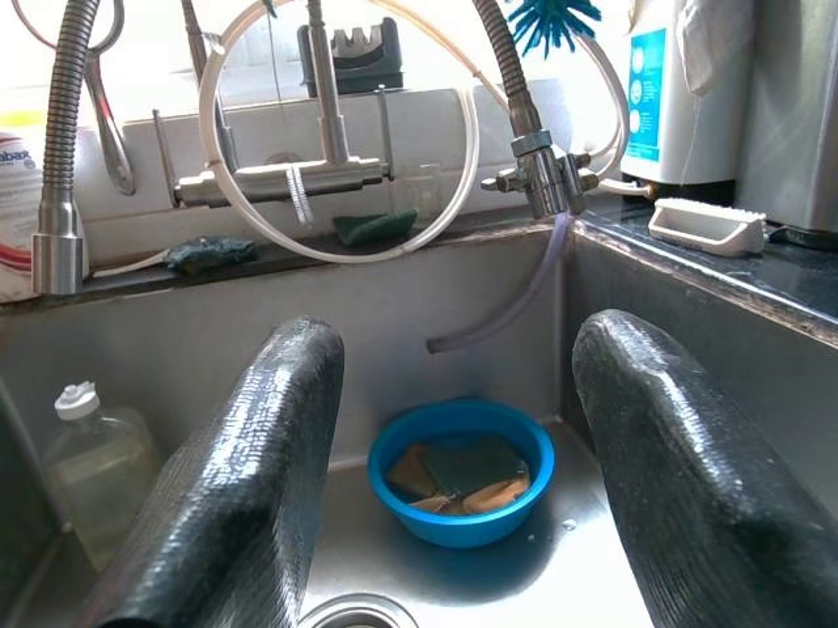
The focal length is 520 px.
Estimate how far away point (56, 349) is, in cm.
43.5
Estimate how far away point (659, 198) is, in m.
0.46
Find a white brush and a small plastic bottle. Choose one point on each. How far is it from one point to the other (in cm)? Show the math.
White brush: pixel (707, 226), depth ≈ 36.1 cm
Small plastic bottle: pixel (98, 458), depth ≈ 40.7 cm
Difference across the image ≈ 48.7 cm
Depth difference = 40.7 − 36.1 = 4.6 cm
Total distance = √(difference across the image² + depth difference²) = √(48.7² + 4.6²) = 48.9 cm
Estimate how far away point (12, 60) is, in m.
0.46
